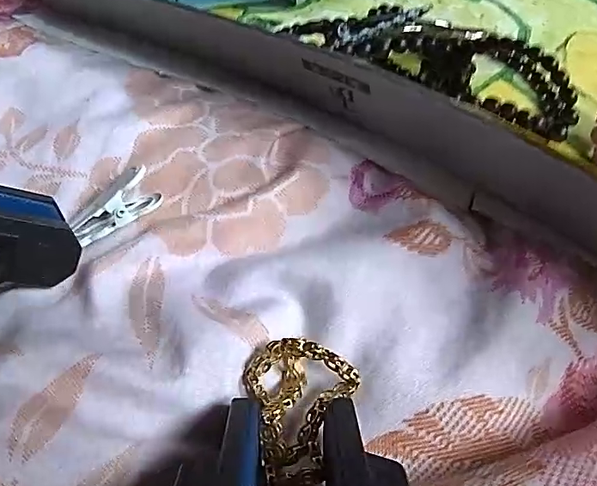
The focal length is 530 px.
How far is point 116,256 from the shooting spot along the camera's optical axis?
5.52 inches

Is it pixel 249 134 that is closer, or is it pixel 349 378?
pixel 349 378

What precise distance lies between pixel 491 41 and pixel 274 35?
0.094m

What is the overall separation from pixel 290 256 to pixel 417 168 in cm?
5.3

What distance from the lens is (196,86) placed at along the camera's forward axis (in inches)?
7.27

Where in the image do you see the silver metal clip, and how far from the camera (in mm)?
(117, 217), 146 mm

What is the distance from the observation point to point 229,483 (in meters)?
0.085

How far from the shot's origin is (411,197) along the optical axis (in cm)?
16.5

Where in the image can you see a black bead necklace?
(503, 53)

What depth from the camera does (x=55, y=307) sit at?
12.8 cm

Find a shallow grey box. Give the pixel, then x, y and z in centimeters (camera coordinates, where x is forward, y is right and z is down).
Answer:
[246, 45], at (16.6, -1.7, -6.6)

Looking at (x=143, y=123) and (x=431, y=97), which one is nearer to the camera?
(x=431, y=97)

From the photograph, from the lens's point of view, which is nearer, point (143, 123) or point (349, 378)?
point (349, 378)

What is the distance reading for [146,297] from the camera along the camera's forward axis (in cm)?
13.3

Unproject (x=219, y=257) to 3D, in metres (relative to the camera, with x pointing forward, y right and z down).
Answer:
(0.145, -0.022, 0.004)

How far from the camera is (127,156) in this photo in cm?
15.8

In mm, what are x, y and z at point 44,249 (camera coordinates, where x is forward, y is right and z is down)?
(126, -66, 1)

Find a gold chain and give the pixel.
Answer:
(297,397)

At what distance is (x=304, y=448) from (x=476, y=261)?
0.249 ft

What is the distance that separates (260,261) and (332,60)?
0.063 meters

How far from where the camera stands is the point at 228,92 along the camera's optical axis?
18.1cm
